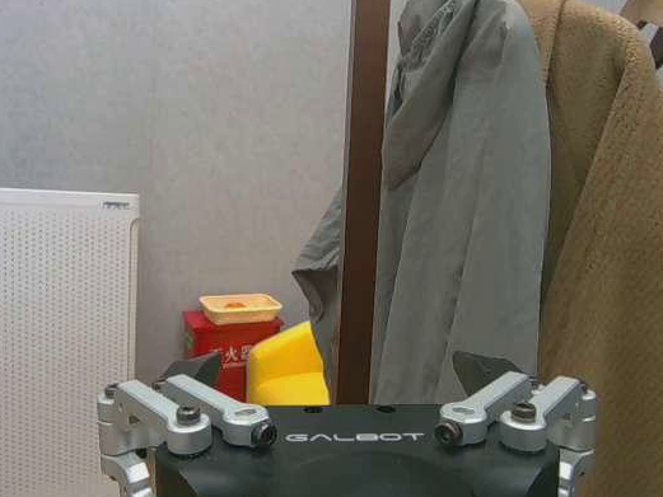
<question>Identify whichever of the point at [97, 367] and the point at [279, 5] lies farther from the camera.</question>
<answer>the point at [279, 5]</answer>
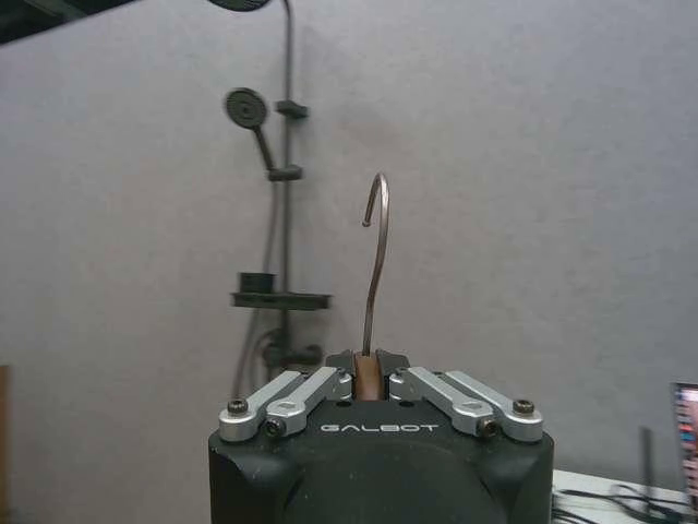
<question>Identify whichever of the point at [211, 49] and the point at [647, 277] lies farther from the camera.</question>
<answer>the point at [211, 49]</answer>
